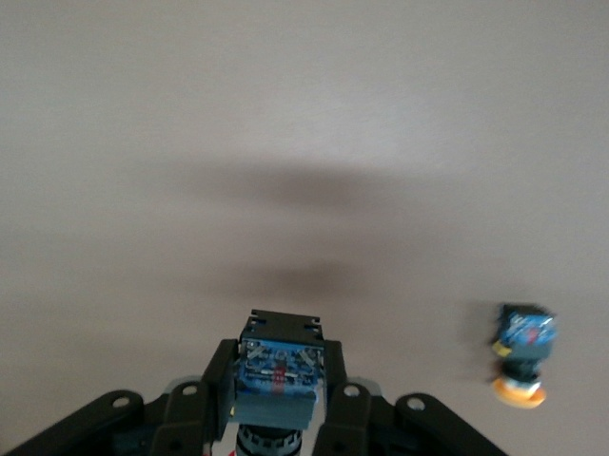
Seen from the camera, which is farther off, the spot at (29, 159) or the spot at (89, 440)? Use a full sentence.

For the spot at (29, 159) versus the spot at (89, 440), the deeper object is the spot at (29, 159).

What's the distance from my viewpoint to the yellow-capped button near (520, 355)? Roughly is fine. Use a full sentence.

The depth of the yellow-capped button near (520, 355) is 12in.

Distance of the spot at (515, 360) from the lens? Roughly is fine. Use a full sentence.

Along the camera's viewing axis, the spot at (515, 360) is 12in out.

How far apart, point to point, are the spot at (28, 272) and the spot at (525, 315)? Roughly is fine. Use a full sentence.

The spot at (28, 272) and the spot at (525, 315) are 17in apart.

